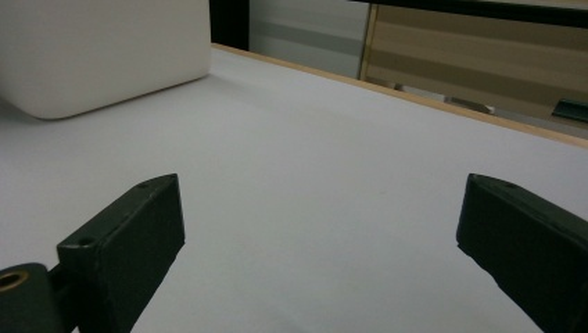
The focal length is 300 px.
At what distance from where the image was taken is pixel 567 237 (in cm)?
6.5

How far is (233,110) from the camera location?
36.5 centimetres

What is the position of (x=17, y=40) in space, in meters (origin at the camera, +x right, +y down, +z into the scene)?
(-0.244, -0.111, 0.266)

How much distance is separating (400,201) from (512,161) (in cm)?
15.2

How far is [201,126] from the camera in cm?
32.6

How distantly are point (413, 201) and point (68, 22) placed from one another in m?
0.352

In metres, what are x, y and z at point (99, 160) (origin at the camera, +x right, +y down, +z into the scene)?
(-0.170, -0.005, 0.262)

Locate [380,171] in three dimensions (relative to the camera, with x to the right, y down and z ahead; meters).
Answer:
(0.079, 0.005, 0.272)

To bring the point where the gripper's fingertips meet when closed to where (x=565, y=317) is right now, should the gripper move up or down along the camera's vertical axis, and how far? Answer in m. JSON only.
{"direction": "down", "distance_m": 0.026}

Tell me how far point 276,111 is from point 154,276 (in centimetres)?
31.0

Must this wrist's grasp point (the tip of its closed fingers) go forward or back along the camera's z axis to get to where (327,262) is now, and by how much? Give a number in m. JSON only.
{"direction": "forward", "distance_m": 0.072}

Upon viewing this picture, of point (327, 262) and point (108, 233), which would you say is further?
point (327, 262)

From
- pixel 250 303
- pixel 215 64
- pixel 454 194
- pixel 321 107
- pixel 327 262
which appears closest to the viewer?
pixel 250 303

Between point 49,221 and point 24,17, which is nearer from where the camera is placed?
point 49,221

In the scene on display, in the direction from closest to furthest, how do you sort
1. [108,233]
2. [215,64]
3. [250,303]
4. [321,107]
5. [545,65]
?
[108,233], [250,303], [321,107], [215,64], [545,65]

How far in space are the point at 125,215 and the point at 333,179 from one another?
20.5 centimetres

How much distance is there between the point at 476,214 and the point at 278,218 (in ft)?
0.471

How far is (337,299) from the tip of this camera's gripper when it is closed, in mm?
86

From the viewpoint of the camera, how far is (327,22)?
1.511 metres

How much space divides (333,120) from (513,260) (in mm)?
291

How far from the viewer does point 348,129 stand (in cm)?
33.9

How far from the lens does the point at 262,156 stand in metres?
0.283

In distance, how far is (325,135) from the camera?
1.067 feet

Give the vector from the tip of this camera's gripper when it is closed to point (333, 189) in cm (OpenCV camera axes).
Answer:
(2.4, 1.2, 13.4)

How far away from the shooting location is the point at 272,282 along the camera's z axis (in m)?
0.171

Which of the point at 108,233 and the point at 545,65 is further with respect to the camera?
the point at 545,65

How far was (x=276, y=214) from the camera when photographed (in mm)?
218
